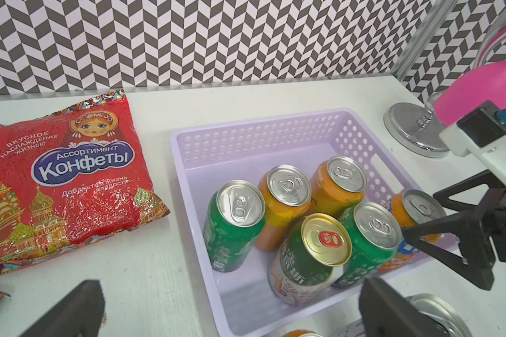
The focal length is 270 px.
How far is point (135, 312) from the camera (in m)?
0.311
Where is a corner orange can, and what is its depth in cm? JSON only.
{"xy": [338, 182], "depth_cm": 34.5}
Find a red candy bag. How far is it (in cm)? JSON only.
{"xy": [65, 184], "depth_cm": 34.3}
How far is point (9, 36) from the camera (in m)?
0.444
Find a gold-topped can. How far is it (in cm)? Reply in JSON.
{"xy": [314, 251], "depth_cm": 28.2}
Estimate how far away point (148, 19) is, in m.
0.495
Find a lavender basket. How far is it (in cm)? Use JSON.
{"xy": [220, 152], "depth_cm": 46.4}
